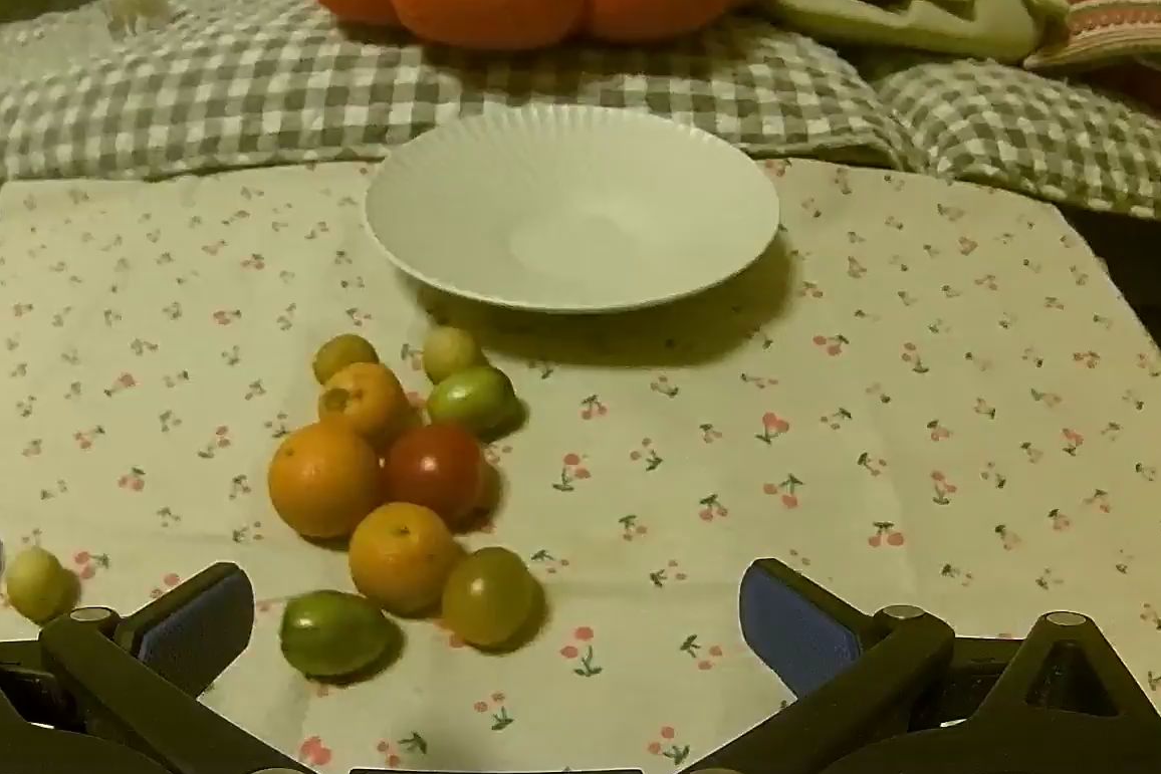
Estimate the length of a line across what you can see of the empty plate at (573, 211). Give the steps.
True size ≈ 20.6 cm
Opposite edges: (362, 210), (780, 210)
Apparent size = 780 - 362 = 418 px
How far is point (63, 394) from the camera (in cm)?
33.2
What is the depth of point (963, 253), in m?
0.38
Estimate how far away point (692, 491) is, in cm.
26.7
